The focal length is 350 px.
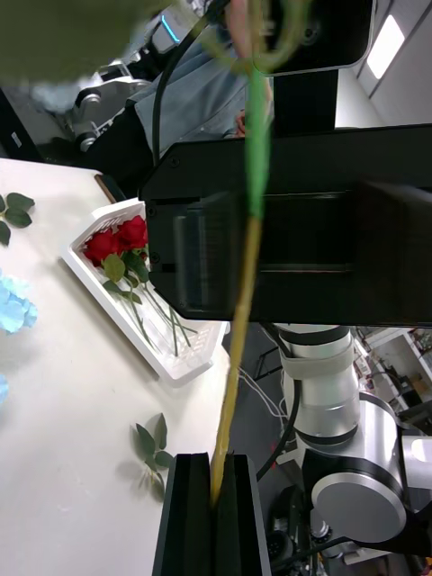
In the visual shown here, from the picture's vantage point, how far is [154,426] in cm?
63.2

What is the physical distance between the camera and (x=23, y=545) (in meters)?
0.368

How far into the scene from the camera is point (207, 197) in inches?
4.91

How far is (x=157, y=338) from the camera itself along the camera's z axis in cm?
77.6

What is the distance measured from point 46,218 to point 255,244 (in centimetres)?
68.0

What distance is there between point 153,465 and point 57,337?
0.260 m

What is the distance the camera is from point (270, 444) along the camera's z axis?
8.729ft

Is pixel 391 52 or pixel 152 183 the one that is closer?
pixel 152 183

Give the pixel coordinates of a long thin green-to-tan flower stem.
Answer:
[243, 296]

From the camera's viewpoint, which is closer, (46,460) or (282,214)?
(282,214)

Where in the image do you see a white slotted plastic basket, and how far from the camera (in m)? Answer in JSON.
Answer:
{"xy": [184, 361], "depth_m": 0.752}

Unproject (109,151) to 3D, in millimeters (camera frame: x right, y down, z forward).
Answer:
(-417, -545, 1399)

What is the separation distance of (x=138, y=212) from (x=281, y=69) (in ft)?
2.330

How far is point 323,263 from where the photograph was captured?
11.8 centimetres

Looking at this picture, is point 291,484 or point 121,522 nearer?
point 121,522

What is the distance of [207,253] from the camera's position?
0.125 metres

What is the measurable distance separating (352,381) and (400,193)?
252 mm

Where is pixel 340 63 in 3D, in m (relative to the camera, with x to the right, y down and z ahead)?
(0.046, -0.082, 0.127)

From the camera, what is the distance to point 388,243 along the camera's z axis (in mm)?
111
